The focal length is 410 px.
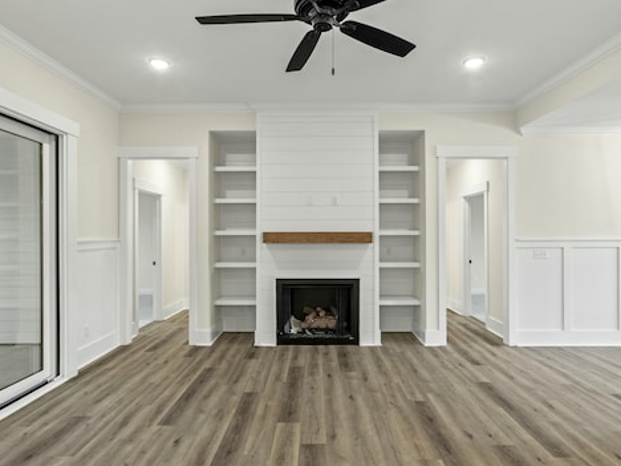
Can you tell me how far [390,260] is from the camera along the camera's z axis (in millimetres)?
5240

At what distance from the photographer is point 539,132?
4.57m

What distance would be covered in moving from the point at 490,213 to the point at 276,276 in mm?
2897

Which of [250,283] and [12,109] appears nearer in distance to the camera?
[12,109]

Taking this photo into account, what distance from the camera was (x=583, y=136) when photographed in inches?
179

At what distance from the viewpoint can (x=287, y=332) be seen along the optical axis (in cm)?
468

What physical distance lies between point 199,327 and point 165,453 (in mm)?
2378

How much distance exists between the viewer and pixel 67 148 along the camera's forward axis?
3619 millimetres

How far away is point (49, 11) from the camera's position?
2.68 metres

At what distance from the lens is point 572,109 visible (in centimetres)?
389

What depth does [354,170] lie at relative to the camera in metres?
4.68

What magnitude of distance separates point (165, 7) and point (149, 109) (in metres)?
2.23

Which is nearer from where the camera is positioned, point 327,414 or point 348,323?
point 327,414

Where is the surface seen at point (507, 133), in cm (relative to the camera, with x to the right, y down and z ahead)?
(225, -113, 464)

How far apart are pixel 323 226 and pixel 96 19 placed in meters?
2.84

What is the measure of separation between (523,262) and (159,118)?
4.44 m

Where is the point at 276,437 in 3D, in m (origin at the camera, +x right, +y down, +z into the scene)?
(-0.21, 1.25, 2.50)

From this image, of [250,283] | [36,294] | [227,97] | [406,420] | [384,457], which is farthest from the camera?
[250,283]

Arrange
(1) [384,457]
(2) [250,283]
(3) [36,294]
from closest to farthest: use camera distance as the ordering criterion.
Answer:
(1) [384,457] → (3) [36,294] → (2) [250,283]

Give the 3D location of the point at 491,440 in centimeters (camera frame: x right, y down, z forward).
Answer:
(110, 126, 247)

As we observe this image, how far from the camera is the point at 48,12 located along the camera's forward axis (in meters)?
2.70

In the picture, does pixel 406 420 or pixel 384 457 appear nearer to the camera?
pixel 384 457

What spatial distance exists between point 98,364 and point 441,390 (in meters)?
3.17
